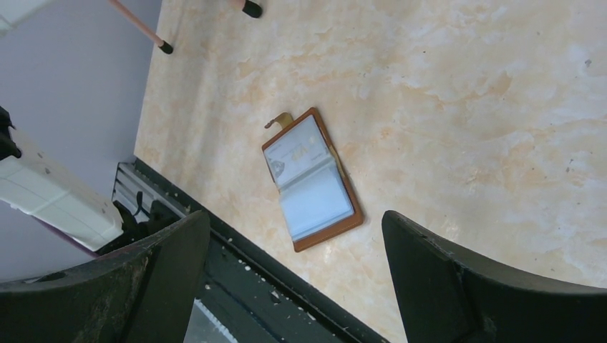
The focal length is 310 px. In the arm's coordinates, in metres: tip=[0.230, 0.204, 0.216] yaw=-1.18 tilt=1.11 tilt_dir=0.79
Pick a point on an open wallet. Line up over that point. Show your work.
Open wallet: at (311, 179)
Where the gripper would land: (423, 210)
Error right in the picture ≈ -0.130 m
Error up in the picture ≈ 0.038 m
Picture right, in the arm's axes = (cos(yaw), sin(yaw)) = (cos(-1.18), sin(-1.18)) = (0.381, -0.925)
Picture up, in the arm's axes = (-sin(yaw), cos(yaw)) = (0.925, 0.381)
Move = error right × picture right + error up × picture up = -0.130 × (0.381, -0.925) + 0.038 × (0.925, 0.381) = (-0.014, 0.135) m
Goal = tip + move = (0.230, 0.204) + (-0.014, 0.135) = (0.216, 0.339) m
Distance to move = √((-0.014)² + 0.135²) = 0.136 m
Lined up to begin with (within 0.02 m)? 0.136 ≥ 0.02, so no
